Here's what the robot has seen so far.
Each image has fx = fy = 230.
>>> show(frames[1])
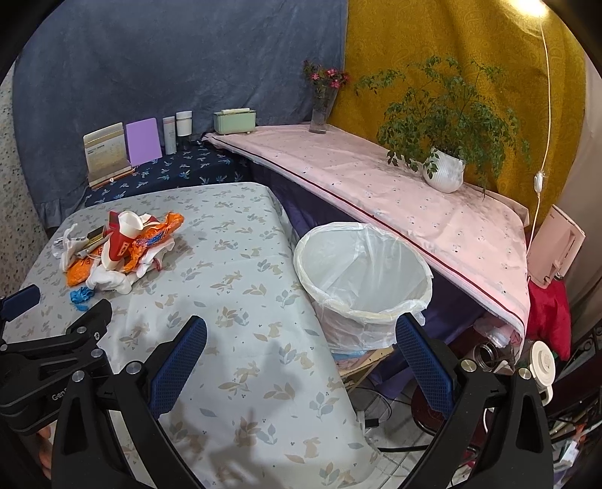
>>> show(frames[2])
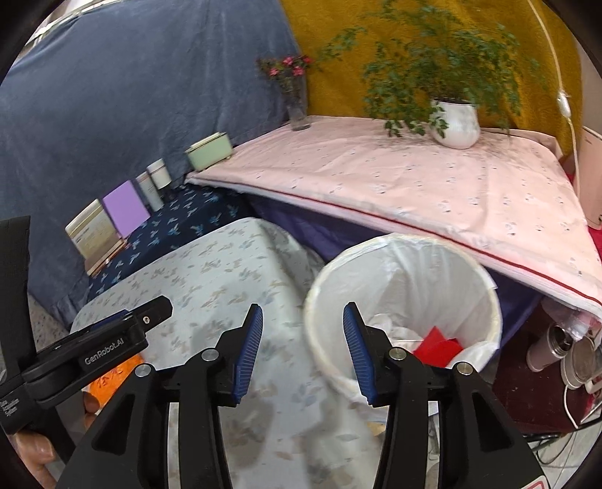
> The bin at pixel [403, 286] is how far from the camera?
15.3in
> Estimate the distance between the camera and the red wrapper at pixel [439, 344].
11.2in
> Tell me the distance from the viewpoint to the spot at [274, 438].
7.1in
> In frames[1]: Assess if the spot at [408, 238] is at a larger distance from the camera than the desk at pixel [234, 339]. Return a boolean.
true
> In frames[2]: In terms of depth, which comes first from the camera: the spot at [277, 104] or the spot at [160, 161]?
the spot at [160, 161]
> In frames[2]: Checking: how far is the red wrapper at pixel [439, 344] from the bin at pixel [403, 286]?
5.1in
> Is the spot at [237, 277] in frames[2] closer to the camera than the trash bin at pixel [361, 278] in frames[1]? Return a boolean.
true
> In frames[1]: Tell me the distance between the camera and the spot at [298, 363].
10.0in
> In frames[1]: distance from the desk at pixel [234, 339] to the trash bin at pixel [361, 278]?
14.3in
